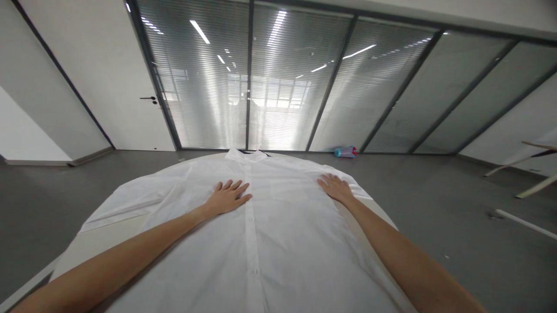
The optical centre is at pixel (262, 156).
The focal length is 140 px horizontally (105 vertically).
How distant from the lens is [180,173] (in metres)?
0.502

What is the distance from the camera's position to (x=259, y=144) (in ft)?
11.319

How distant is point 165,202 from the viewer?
39.0 cm

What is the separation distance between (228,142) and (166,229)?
5.344 m

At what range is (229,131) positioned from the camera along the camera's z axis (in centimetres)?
549.7

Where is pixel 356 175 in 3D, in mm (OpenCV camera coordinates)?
(1578, 417, 2316)

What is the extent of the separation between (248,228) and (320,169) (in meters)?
0.420

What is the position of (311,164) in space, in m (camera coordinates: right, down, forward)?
(0.218, 0.049, 0.610)

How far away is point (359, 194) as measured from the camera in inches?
18.78

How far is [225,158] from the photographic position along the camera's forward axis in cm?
59.8

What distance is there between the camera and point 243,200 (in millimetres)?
405

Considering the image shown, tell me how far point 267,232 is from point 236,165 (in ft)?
1.095

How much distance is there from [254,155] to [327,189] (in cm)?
34.9

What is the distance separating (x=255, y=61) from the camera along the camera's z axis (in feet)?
10.537

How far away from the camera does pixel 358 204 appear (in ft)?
1.305

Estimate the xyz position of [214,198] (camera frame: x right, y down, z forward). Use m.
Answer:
(-0.135, 0.155, 0.385)
